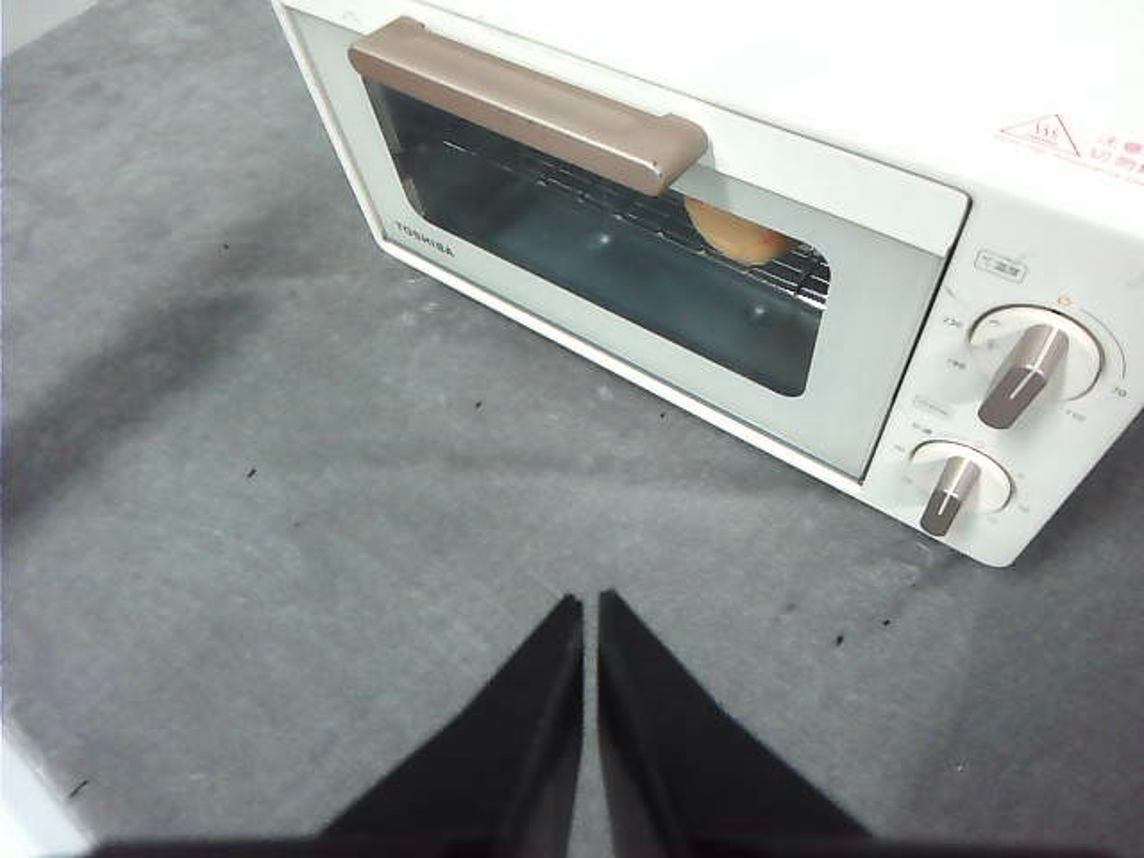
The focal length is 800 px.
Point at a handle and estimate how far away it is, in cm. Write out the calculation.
Position in the image: (528, 102)
Opposite edges: (512, 139), (538, 72)
Span in pixels = √((538 - 512)² + (139 - 72)²) = 72 px
True span ≈ 2.5 cm
Depth = focal length × true span / span in pixels = 800 × 2.5 / 72 = 27.8 cm
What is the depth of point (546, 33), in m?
0.269
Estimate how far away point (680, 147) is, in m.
0.245
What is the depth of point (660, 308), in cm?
44.2
